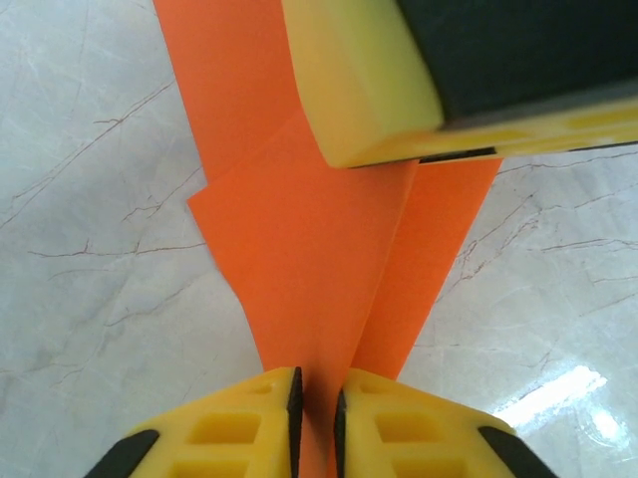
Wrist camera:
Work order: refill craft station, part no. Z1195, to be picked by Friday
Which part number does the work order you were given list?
Z1195
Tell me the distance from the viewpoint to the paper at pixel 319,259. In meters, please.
Approximately 0.104 m.
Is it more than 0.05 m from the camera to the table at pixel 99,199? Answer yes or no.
yes
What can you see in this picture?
Orange paper, folded or overlapping, lies between my yellow and black gripper fingers, and a yellow and black object juts in from the upper right.
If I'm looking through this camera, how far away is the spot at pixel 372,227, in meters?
Its depth is about 0.103 m.
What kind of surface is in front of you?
A glossy, pale grey marble-look surface with dark veins
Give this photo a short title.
Gripper over folded orange paper
